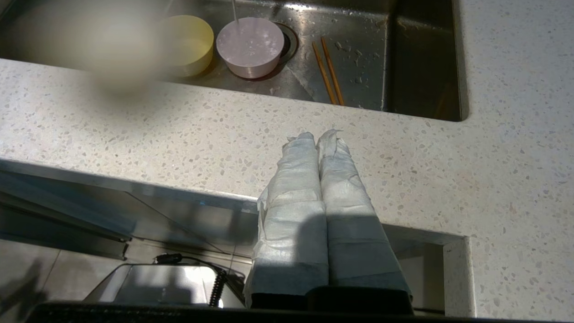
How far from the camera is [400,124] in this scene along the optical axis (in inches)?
9.71

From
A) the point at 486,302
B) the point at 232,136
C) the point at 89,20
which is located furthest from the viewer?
the point at 89,20

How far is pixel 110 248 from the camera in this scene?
880 mm

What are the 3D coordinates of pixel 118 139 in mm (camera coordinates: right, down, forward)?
(-143, -18, 247)

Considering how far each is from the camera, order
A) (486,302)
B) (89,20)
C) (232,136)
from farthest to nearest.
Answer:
1. (89,20)
2. (232,136)
3. (486,302)

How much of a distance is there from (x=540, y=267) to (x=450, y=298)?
62 mm

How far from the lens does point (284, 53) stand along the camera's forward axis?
0.570 m

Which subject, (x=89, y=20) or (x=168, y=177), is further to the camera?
(x=89, y=20)

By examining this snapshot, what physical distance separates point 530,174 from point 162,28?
587mm

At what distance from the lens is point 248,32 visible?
0.542 m

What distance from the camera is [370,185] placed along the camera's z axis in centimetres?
22.4

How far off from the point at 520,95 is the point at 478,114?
4.6 centimetres

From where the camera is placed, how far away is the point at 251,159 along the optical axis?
236 millimetres

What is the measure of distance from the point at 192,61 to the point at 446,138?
0.451m

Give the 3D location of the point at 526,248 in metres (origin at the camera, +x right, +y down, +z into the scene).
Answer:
(0.168, 0.061, 0.203)

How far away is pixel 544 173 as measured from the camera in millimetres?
225

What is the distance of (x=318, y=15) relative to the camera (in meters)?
0.603

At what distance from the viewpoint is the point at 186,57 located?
537 mm

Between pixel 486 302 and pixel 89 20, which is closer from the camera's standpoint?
pixel 486 302

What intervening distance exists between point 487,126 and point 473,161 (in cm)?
3.8

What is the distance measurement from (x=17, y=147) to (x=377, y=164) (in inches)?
11.87

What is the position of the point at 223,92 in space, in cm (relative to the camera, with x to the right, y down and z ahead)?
(-5.8, -6.2, 26.6)
